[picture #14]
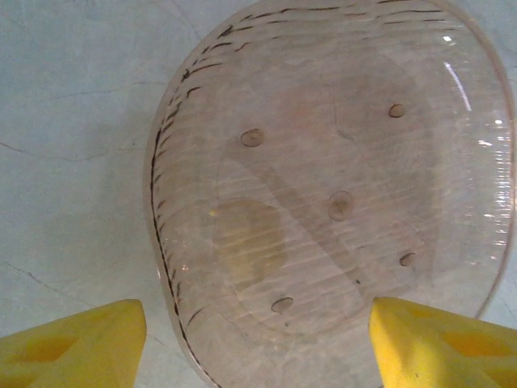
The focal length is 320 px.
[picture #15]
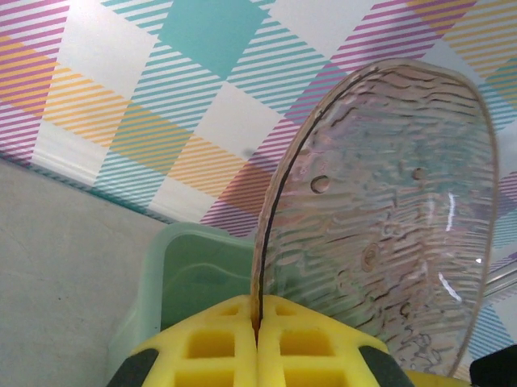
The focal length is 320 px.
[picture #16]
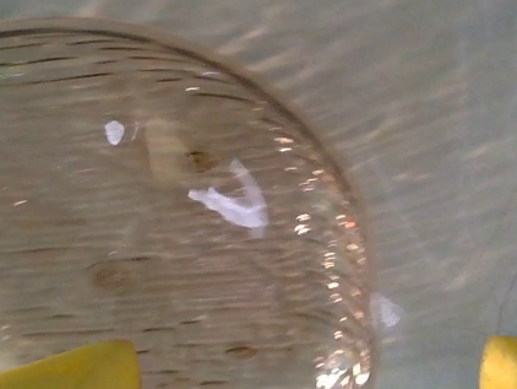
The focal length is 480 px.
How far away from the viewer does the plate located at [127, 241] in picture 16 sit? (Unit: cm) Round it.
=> Roughly 13 centimetres
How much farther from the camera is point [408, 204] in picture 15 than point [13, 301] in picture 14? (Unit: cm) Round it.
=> 4 centimetres
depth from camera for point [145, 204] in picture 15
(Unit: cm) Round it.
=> Roughly 51 centimetres
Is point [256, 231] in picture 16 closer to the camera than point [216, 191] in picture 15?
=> Yes
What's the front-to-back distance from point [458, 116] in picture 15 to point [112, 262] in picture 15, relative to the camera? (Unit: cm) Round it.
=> Roughly 29 centimetres
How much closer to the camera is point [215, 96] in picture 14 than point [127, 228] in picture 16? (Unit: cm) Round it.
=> 2 centimetres
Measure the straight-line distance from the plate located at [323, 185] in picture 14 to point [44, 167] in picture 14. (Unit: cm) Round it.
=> Roughly 10 centimetres
